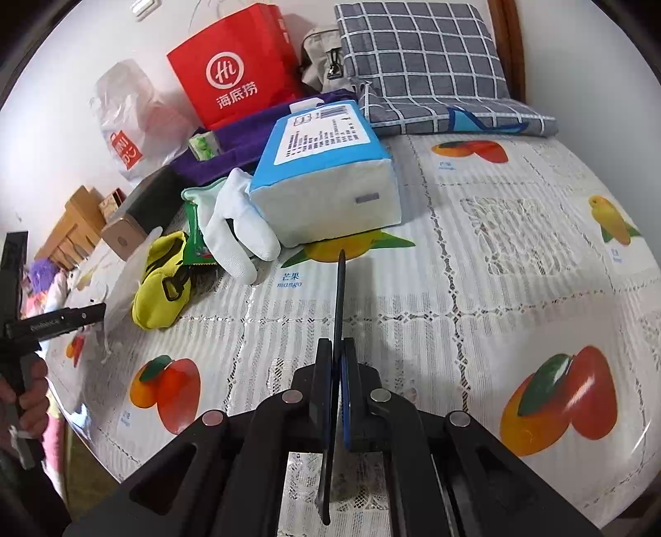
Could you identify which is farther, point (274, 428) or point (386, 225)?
point (386, 225)

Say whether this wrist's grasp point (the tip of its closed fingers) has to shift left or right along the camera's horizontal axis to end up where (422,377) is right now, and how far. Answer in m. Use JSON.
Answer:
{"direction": "right", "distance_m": 0.040}

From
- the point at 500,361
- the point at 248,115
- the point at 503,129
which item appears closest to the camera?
the point at 500,361

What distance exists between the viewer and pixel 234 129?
418 millimetres

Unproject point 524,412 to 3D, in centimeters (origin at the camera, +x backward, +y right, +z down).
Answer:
(-8.2, 8.7, 6.0)

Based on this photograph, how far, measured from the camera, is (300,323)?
143 mm

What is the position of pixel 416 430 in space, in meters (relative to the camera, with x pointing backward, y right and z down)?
(-0.060, 0.023, 0.042)

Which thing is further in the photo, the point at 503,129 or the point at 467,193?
the point at 503,129

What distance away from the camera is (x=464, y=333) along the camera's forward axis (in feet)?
0.376

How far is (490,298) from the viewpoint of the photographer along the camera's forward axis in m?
0.121

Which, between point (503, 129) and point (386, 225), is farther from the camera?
point (503, 129)

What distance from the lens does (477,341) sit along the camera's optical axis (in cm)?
11.0

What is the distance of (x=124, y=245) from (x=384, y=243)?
0.315 m

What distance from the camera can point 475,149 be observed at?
0.212 metres

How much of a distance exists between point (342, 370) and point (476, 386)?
6.4 centimetres

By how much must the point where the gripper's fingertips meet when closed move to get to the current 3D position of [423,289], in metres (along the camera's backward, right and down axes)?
(-0.006, 0.048, -0.032)

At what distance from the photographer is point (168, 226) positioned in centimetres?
28.2

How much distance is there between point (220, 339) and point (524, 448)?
18.2cm

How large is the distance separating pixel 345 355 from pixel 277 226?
0.100 meters

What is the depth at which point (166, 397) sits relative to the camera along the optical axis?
0.433 feet

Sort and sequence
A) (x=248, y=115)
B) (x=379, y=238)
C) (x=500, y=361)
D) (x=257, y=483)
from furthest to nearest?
(x=248, y=115), (x=379, y=238), (x=500, y=361), (x=257, y=483)

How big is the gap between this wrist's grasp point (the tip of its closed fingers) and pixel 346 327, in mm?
14

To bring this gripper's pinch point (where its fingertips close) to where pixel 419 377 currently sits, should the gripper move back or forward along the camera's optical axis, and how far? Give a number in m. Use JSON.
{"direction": "back", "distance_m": 0.021}

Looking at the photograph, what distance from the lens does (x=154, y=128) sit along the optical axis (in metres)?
0.365

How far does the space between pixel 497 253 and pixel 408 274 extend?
6.1cm

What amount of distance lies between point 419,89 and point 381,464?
0.447 meters

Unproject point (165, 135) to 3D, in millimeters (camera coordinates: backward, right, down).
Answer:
(-395, -371, -317)
